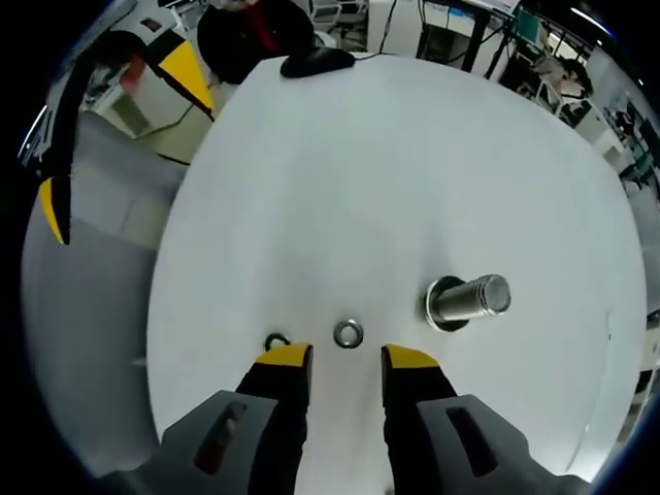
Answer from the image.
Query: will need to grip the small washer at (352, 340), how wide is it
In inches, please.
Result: Approximately 0.8 in.
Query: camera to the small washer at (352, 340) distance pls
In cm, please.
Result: Approximately 13.4 cm.
